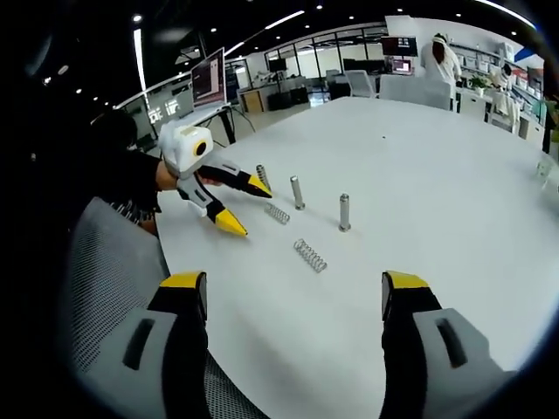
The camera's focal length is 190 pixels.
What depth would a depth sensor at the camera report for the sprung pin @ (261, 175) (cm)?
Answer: I'd say 34.2 centimetres.
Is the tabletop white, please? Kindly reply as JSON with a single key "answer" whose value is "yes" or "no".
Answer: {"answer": "yes"}
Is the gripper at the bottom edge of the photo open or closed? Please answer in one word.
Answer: Open
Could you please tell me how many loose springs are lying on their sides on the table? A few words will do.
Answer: Two springs
